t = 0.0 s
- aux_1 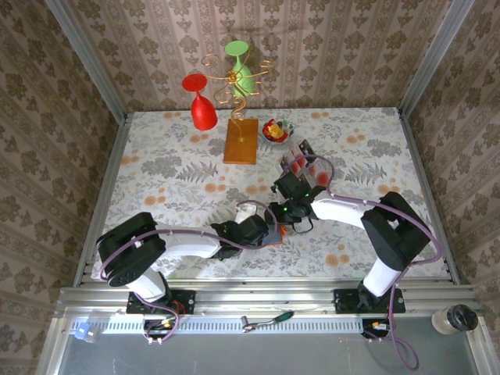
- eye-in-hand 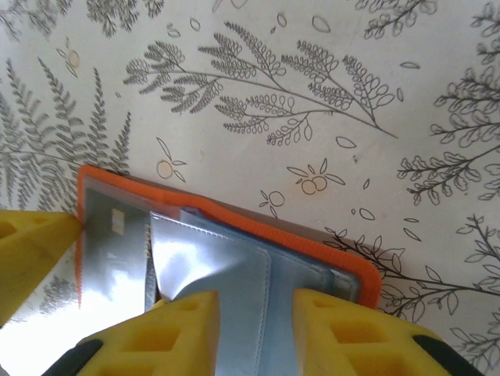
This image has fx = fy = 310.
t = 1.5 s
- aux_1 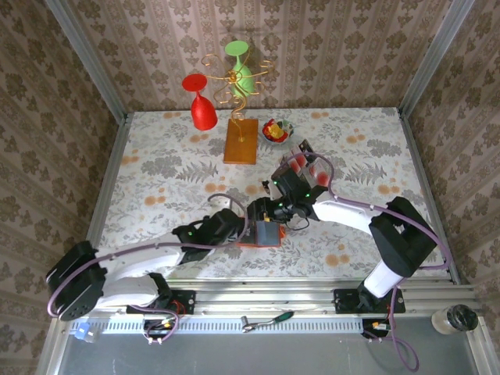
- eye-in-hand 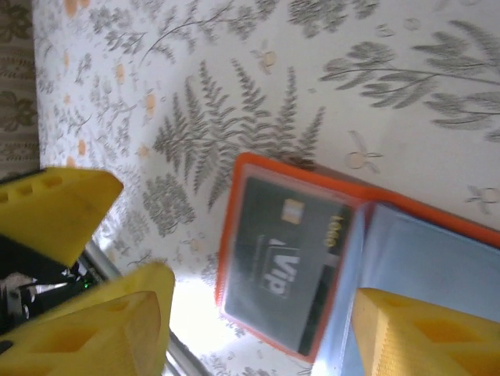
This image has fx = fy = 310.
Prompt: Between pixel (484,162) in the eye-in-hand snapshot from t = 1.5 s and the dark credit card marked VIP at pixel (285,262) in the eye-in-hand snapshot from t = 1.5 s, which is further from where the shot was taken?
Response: the dark credit card marked VIP at pixel (285,262) in the eye-in-hand snapshot from t = 1.5 s

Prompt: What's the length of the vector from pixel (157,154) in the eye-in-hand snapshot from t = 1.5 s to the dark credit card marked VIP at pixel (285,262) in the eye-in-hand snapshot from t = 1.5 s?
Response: 15.3 cm

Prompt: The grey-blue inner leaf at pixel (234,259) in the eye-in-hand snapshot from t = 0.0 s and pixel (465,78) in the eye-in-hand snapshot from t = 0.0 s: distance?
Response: 8.8 cm

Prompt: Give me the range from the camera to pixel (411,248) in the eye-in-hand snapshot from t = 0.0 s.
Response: 9.2 cm

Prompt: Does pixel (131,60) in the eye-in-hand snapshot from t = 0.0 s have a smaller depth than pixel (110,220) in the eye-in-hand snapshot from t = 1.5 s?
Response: yes

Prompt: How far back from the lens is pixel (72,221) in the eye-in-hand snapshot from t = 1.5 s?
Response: 16.1 cm

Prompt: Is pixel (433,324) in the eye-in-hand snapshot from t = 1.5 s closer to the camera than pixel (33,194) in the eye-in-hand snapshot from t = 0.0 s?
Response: yes

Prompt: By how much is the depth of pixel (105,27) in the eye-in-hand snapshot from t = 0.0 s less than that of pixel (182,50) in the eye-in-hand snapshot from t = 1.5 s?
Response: 8.1 cm

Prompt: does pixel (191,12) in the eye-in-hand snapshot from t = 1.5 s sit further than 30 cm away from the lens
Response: no

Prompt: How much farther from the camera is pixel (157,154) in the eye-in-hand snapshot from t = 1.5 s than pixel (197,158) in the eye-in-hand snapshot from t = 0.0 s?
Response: 13.2 cm

